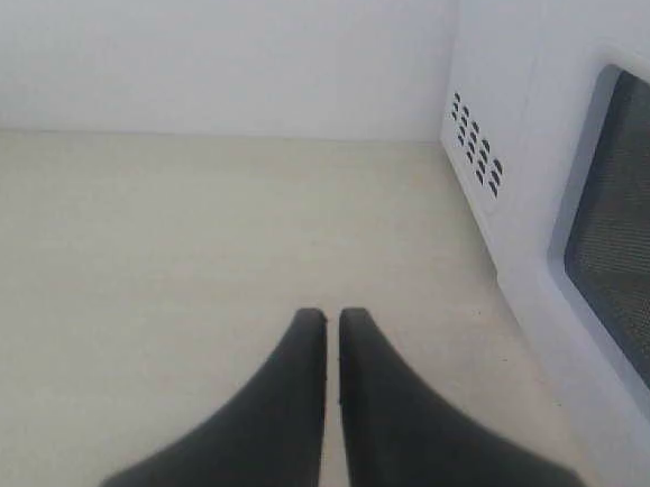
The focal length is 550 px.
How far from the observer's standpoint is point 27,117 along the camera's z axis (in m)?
0.644

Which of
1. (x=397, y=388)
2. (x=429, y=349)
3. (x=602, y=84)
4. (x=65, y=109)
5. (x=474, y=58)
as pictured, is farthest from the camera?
(x=65, y=109)

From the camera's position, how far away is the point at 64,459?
0.303 m

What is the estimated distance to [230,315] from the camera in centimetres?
39.9

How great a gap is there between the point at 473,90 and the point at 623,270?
0.259 metres

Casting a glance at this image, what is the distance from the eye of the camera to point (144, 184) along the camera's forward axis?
1.825ft

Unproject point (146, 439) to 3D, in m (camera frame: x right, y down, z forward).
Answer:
(-0.098, 0.108, 0.315)

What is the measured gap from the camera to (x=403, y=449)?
62 mm

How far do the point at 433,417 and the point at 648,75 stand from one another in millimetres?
233

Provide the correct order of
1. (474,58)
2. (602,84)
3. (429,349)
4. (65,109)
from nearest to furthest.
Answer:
1. (602,84)
2. (429,349)
3. (474,58)
4. (65,109)

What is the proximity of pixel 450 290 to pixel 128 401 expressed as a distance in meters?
0.239

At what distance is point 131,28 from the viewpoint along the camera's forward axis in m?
0.578

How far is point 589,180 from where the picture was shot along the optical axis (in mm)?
302

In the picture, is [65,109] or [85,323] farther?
[65,109]

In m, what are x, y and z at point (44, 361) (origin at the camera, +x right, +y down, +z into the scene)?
(-0.177, 0.074, 0.359)

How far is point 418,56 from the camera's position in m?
0.585

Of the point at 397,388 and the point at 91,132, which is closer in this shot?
the point at 397,388

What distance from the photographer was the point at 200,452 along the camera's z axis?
2.55 inches

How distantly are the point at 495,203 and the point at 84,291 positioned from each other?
314 mm

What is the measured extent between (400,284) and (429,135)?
271 mm

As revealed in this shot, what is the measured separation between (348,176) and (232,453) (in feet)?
1.736

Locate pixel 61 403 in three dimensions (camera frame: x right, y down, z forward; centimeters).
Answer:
(-15.4, 9.3, 33.3)
